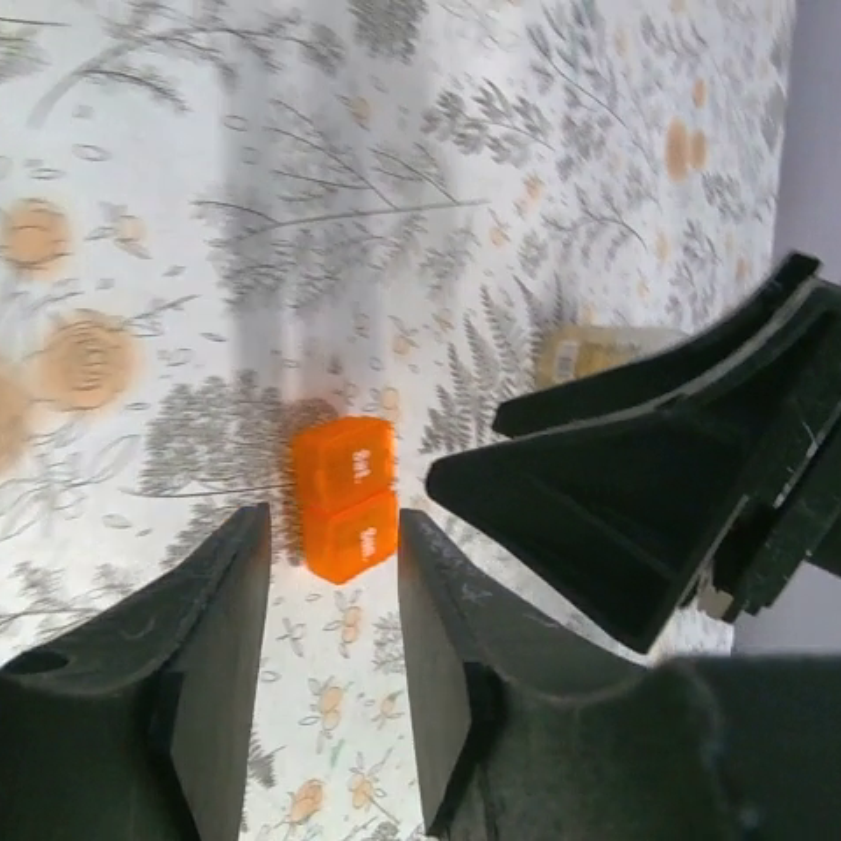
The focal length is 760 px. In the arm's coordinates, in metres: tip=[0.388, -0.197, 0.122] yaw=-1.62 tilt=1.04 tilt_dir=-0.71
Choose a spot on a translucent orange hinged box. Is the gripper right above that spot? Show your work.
Translucent orange hinged box: at (346, 447)
Spot straight below the gripper: (66, 458)
Gap right in the image ≈ 0.098 m
Gap up in the image ≈ -0.005 m
Image right, in the arm's axes = (cos(yaw), sin(yaw)) = (cos(-1.62), sin(-1.62)) = (-0.049, -0.999)
Image up, in the arm's axes = (-sin(yaw), cos(yaw)) = (0.999, -0.049)
Move = gap right · image right + gap up · image up = 0.098 · (-0.049, -0.999) + (-0.005) · (0.999, -0.049) = (-0.010, -0.098) m
Goal = tip + move = (0.388, -0.197) + (-0.010, -0.098) = (0.378, -0.295) m
Length of the move = √((-0.010)² + (-0.098)²) = 0.099 m
Lined up (within 0.02 m)? 0.099 ≥ 0.02, so no
